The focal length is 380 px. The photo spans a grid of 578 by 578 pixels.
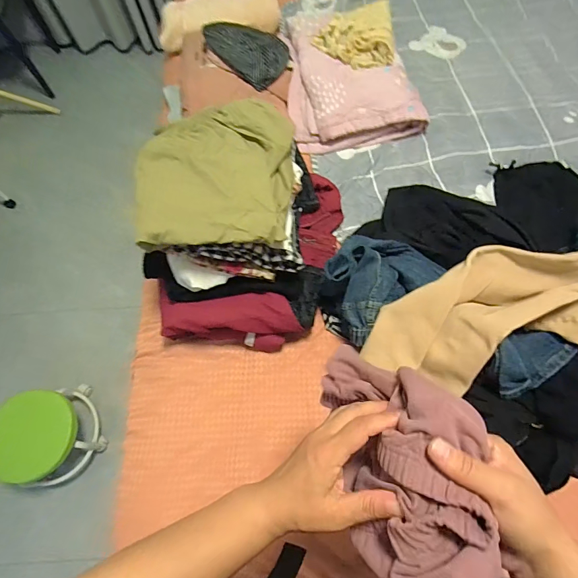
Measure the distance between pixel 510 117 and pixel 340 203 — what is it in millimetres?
598

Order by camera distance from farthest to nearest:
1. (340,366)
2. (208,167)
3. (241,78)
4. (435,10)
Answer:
1. (435,10)
2. (241,78)
3. (208,167)
4. (340,366)

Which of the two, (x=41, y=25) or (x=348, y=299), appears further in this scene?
(x=41, y=25)

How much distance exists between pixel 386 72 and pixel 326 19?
25.8cm

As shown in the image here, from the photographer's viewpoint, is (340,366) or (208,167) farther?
(208,167)

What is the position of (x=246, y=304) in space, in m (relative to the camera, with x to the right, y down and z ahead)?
(-0.086, 0.031, 0.765)

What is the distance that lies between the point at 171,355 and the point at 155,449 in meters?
0.19

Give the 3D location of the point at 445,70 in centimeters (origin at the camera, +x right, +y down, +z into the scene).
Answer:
(48.9, -68.1, 117.7)

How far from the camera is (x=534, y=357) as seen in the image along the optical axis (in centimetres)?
68.6

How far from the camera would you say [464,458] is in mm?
280

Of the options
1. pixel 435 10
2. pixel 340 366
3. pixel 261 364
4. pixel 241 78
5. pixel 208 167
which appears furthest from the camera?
pixel 435 10

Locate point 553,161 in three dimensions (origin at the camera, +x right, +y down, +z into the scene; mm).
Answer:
(700, -336, 998)

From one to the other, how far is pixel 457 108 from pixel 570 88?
404 millimetres

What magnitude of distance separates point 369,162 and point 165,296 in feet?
2.09

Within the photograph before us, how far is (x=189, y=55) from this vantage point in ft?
3.39

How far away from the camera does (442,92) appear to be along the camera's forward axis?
114.7 centimetres

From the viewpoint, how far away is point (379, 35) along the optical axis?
1021 millimetres

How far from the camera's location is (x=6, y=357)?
151.5cm

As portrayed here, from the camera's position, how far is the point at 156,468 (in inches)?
29.37

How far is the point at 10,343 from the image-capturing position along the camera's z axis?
5.064 feet

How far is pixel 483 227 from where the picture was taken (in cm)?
82.7

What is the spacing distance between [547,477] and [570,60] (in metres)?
1.31

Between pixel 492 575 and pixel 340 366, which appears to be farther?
pixel 340 366
